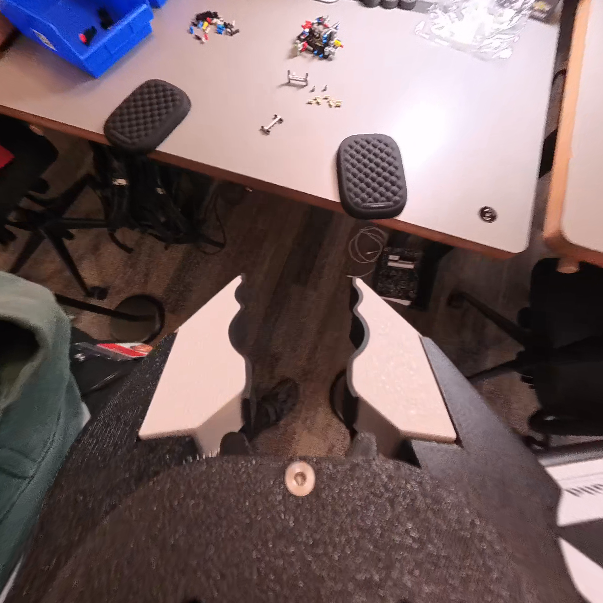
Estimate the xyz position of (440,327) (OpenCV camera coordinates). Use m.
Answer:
(0.627, 0.118, 1.139)

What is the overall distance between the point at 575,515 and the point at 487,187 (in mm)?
510

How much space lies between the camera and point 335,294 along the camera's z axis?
1.189 m

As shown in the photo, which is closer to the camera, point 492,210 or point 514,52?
point 492,210

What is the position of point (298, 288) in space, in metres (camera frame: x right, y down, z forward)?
(-0.014, -0.063, 1.202)

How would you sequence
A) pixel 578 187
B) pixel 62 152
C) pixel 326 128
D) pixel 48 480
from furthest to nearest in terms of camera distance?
pixel 62 152 → pixel 326 128 → pixel 578 187 → pixel 48 480

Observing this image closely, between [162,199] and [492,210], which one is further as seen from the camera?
[162,199]

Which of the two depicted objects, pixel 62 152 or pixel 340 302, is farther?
pixel 62 152

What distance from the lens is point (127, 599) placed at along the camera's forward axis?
1.44 inches

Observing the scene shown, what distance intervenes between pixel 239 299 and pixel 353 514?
85 millimetres

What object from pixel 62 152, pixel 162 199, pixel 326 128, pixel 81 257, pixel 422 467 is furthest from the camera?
pixel 62 152

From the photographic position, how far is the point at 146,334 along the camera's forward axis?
1.143 metres

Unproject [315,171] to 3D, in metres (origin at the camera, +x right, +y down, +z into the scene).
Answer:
(0.029, -0.260, 0.505)

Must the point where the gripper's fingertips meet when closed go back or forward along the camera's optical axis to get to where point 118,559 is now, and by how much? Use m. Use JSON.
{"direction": "back", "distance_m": 0.113}

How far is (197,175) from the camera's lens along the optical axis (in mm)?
1242

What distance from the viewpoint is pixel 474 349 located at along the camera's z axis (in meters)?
1.113

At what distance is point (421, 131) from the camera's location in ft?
1.717

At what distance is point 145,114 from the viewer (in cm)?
52.4

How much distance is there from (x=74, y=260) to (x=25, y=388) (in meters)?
1.493

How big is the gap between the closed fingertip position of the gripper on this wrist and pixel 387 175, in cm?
42.5

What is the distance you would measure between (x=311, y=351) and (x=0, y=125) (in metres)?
1.298

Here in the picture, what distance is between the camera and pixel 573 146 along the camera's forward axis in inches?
16.93

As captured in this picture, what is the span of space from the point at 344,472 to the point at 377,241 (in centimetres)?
129.8

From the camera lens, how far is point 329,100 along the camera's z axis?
0.548 m

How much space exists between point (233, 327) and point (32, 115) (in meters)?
0.846

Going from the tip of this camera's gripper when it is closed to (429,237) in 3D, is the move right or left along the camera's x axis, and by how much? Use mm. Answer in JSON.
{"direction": "right", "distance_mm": 247}

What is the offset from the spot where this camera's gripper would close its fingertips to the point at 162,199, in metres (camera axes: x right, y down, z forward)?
(-0.629, -0.446, 0.990)
